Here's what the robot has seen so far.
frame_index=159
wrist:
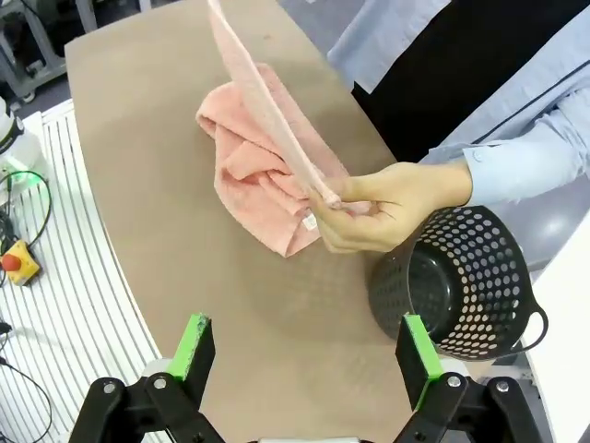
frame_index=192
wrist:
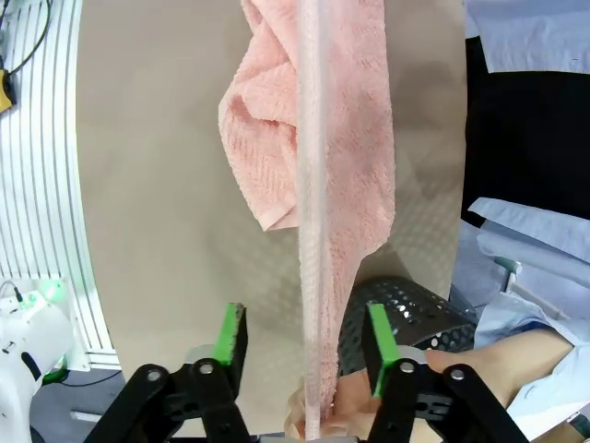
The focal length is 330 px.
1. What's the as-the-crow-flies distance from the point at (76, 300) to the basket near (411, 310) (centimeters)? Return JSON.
{"result_cm": 65}
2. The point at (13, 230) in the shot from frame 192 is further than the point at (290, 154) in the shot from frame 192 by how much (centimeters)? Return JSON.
{"result_cm": 12}
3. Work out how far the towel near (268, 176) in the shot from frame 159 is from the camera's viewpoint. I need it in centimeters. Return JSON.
{"result_cm": 59}
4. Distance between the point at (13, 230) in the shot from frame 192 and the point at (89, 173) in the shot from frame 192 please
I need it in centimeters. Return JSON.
{"result_cm": 35}
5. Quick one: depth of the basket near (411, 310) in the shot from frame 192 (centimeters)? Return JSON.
{"result_cm": 38}
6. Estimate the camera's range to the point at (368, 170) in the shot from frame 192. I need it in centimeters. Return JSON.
{"result_cm": 40}
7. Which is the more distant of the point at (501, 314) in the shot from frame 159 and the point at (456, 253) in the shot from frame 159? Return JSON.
{"result": "point at (456, 253) in the shot from frame 159"}
